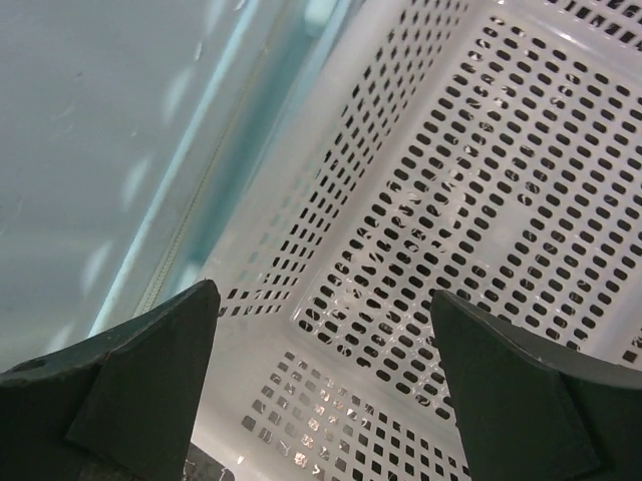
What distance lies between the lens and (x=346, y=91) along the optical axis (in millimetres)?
179

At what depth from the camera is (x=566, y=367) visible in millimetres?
72

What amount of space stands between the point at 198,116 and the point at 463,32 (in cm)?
21.7

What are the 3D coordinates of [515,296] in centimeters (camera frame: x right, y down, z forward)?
(13.0, 3.5, 26.7)

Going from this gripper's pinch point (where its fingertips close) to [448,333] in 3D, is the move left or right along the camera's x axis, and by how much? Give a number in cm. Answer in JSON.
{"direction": "right", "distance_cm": 4.2}

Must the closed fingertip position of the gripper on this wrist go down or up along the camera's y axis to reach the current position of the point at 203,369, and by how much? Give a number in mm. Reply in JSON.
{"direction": "down", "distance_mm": 23}

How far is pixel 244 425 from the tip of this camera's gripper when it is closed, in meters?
0.086

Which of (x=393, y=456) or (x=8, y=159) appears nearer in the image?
(x=8, y=159)

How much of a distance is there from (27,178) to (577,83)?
310mm

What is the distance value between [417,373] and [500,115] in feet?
0.608

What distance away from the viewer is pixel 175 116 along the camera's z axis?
0.385 ft

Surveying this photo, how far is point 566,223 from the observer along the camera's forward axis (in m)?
0.264

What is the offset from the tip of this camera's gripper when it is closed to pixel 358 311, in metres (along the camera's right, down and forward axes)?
(0.025, 0.027, 0.125)

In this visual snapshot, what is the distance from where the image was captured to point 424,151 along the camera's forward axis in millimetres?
271

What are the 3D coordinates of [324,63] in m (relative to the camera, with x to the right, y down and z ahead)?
(0.000, -0.083, 0.179)

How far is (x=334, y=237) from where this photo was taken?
0.270 meters

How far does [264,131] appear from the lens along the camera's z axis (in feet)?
0.577

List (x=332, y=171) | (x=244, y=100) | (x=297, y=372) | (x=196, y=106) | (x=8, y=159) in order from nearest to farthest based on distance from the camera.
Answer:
(x=8, y=159), (x=196, y=106), (x=244, y=100), (x=332, y=171), (x=297, y=372)

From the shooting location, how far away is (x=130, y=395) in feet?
0.281

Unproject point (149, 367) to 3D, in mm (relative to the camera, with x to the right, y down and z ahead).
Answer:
(-42, 30, 95)

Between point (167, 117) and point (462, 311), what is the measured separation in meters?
0.104

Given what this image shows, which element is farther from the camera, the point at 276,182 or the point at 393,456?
the point at 393,456

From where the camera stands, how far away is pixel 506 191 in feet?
0.881

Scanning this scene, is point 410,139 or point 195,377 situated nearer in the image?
point 195,377

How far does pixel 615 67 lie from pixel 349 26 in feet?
0.664

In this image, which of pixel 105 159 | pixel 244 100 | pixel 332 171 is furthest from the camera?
pixel 332 171

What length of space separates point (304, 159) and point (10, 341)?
0.125 meters
